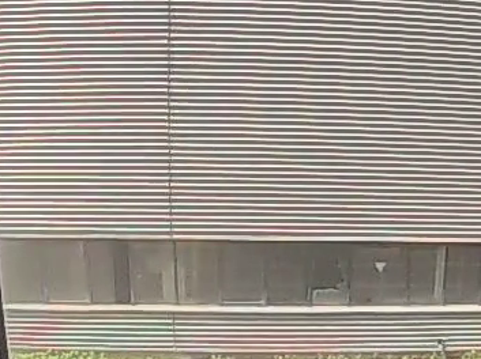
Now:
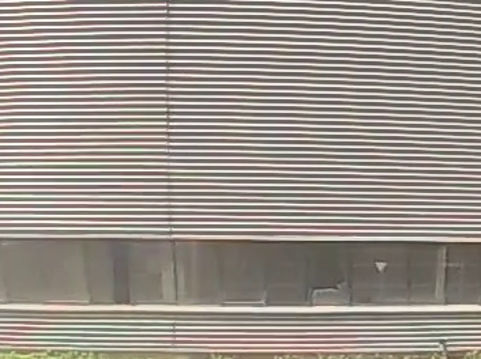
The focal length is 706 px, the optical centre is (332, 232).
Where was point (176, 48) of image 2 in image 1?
[185, 49]
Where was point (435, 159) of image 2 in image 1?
[421, 152]
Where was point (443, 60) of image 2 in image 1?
[429, 61]
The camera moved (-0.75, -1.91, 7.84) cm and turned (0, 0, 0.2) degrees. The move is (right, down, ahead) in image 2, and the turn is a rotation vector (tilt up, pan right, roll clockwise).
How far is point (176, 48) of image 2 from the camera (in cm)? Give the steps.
In image 1: (185, 49)
Lens distortion: too large to triangulate
Depth by eye ≈ 79.2 cm
